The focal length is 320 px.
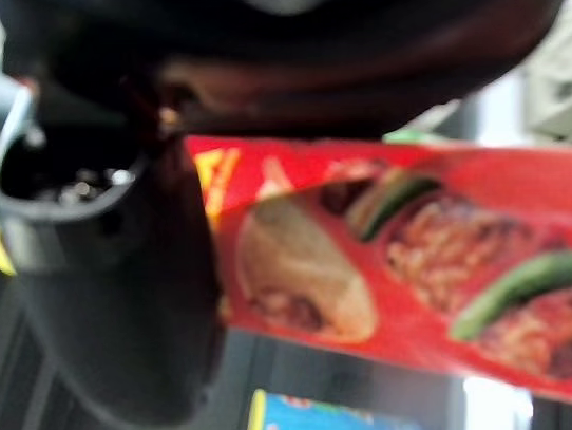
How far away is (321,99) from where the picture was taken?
0.207 ft

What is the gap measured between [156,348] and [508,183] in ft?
0.274

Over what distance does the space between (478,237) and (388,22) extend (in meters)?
0.048

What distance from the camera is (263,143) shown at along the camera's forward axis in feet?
0.258

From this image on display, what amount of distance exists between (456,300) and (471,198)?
0.023 m

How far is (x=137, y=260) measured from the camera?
0.203 ft

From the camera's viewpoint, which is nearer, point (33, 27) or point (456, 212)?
point (33, 27)

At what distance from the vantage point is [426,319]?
7.3cm

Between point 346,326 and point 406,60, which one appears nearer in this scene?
point 406,60

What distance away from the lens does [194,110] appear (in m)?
0.063

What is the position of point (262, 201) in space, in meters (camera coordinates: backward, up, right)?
(-0.081, 0.004, -0.006)

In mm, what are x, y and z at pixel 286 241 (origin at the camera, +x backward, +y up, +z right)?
(-80, -7, 0)

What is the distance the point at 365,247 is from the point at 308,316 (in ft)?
0.075

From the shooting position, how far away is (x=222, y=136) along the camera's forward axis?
76 mm

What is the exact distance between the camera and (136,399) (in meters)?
0.073

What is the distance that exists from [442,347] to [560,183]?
44 millimetres

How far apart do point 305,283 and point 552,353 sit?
0.187 ft

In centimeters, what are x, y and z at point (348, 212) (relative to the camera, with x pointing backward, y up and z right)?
(-7.6, 0.1, 1.5)

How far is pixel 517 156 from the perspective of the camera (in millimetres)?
66

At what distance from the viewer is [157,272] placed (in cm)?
6.6
